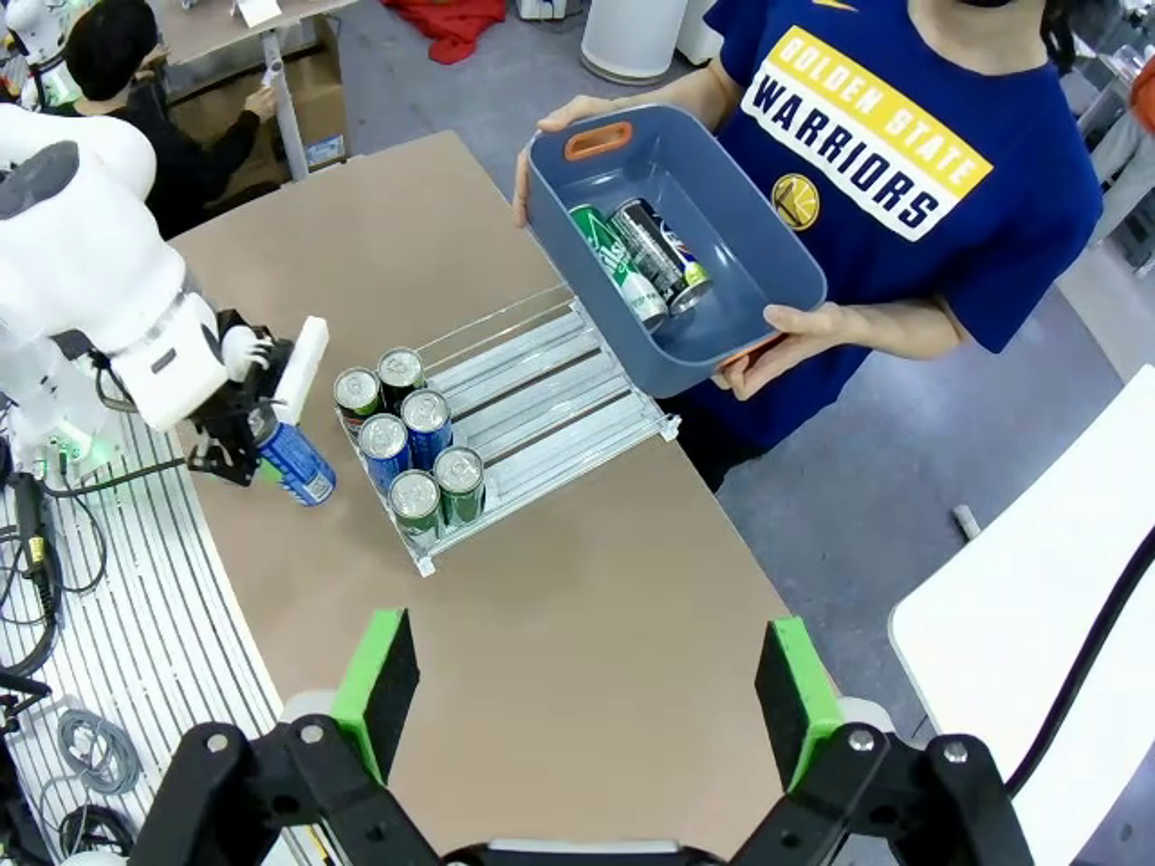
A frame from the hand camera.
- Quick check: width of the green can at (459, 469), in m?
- That'd be about 0.046 m.
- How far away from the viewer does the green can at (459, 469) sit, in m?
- Roughly 0.658 m from the viewpoint.
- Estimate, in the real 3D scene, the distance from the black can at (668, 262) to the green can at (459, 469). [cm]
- I get 29.3 cm.
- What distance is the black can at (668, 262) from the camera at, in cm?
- Roughly 58.9 cm.
